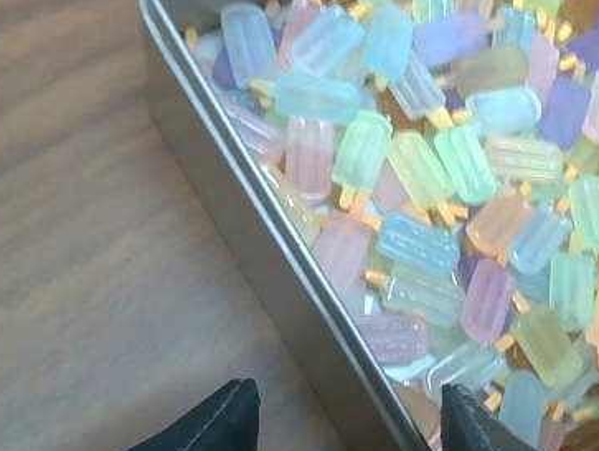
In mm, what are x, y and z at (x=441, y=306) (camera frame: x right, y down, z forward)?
(44, 25, 196)

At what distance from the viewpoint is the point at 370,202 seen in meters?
0.204

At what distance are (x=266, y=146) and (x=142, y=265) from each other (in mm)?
51

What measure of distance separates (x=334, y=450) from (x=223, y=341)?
4.7cm

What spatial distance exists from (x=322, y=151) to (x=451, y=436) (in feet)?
0.356

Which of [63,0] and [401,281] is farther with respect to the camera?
[63,0]

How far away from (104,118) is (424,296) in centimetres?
11.3

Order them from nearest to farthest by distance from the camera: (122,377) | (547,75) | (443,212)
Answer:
(122,377) → (443,212) → (547,75)

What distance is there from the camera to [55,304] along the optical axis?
190mm

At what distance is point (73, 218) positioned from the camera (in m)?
0.199

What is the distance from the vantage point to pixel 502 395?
192mm

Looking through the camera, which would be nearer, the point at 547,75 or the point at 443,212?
the point at 443,212

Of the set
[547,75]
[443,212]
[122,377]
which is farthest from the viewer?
[547,75]

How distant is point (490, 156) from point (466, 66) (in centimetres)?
3.3

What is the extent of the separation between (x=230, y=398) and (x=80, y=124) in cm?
11.5

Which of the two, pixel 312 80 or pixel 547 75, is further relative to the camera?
pixel 547 75

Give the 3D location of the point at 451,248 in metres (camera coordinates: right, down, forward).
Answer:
(0.049, 0.007, 0.203)

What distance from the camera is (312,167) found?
0.202 m

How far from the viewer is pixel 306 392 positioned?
0.632 ft

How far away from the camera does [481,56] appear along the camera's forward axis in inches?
8.94

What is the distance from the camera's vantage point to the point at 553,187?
0.714 feet

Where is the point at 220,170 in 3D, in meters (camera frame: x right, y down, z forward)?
(-0.019, -0.013, 0.166)

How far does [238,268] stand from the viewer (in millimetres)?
202
